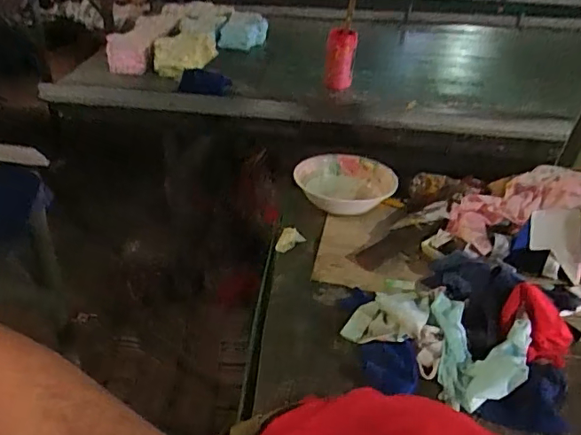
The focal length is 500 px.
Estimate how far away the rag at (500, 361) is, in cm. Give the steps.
Endpoints: (457, 301), (457, 410)
Real span: about 15.4 cm
Span in pixels = 410 - 301 = 109 px
Distance from the camera = focal length * real span / span in pixels = 500 * 15.4 / 109 = 70.6 cm
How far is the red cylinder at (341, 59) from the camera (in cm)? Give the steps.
Endpoints: (344, 27), (334, 92)
Real span: about 22.3 cm
Span in pixels = sqrt((344 - 334)^2 + (92 - 27)^2) = 66 px
Distance from the camera = focal length * real span / span in pixels = 500 * 22.3 / 66 = 168.9 cm
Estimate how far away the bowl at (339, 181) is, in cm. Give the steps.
Endpoints: (293, 179), (398, 179)
Real span: about 21.3 cm
Span in pixels = 398 - 293 = 105 px
Distance from the camera = focal length * real span / span in pixels = 500 * 21.3 / 105 = 101.4 cm
